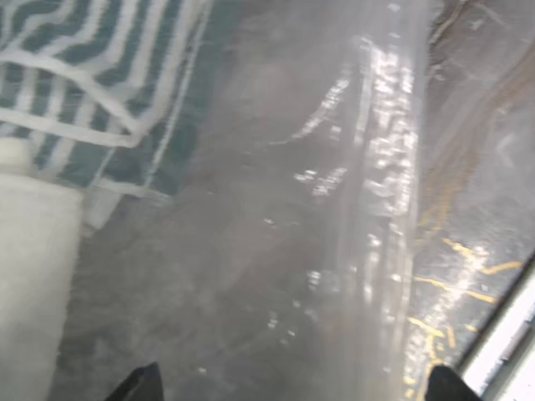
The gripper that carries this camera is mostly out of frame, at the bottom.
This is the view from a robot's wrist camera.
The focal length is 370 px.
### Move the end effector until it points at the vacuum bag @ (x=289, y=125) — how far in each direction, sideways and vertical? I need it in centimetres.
That's 0.4 centimetres to the left and 2.2 centimetres up.

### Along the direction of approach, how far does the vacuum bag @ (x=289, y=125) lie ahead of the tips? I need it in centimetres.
Roughly 13.4 centimetres.

